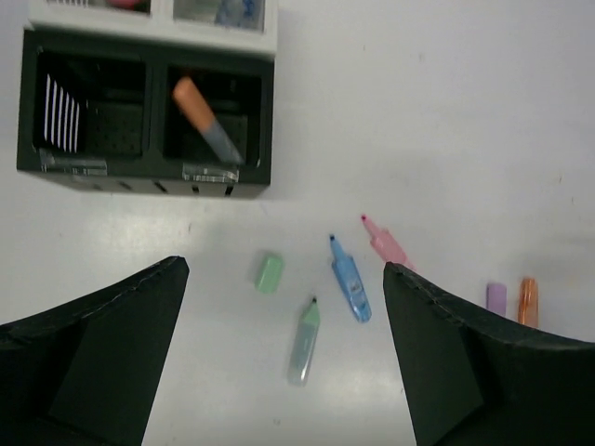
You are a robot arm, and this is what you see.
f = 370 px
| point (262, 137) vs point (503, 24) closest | point (262, 137) |
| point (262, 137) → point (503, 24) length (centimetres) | 45.0 |
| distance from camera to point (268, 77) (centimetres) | 30.7 |
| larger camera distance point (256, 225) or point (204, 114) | point (256, 225) |
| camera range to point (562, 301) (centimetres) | 52.8 |
